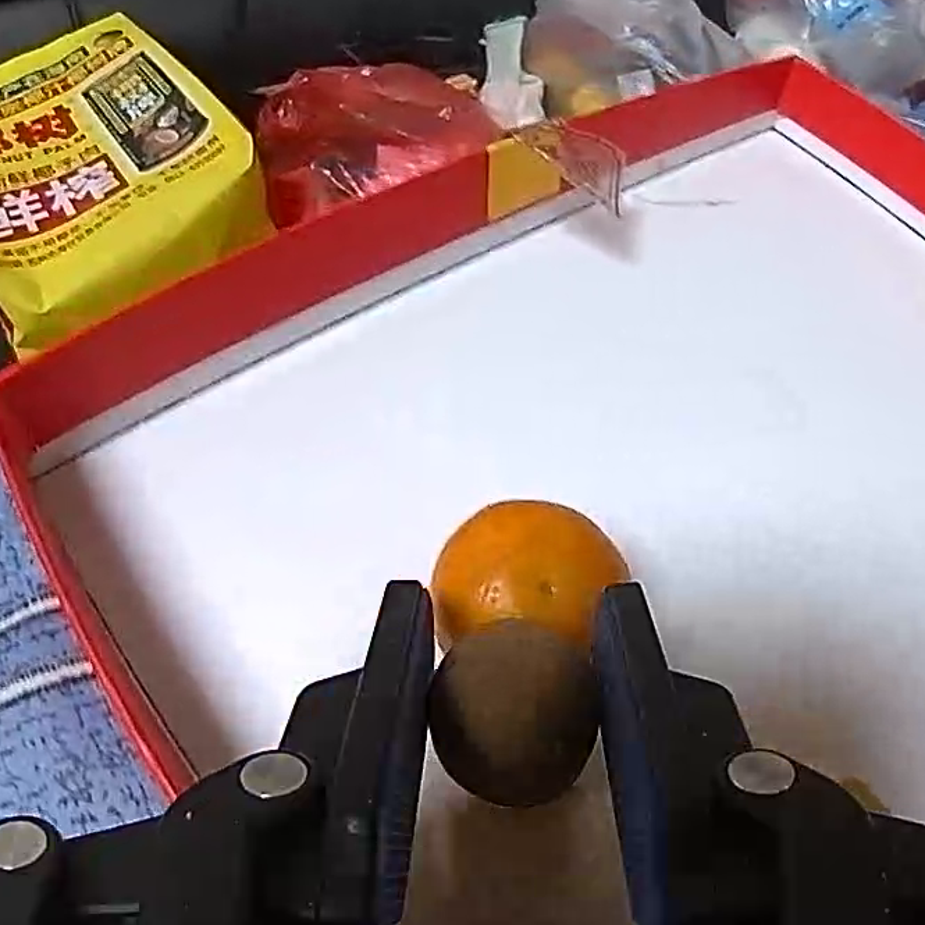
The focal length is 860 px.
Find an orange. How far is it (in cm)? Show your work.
Location: (525, 558)
Edges: (433, 572), (629, 576)
Span in pixels = sqrt((629 - 433)^2 + (576 - 572)^2) = 196 px
Physical span: about 3.1 cm
Distance from the camera = focal length * physical span / span in pixels = 860 * 3.1 / 196 = 13.6 cm
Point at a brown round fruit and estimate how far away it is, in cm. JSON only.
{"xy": [516, 690], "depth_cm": 10.6}
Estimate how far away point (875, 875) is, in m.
0.06
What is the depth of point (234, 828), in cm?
7.0
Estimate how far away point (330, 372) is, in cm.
18.5
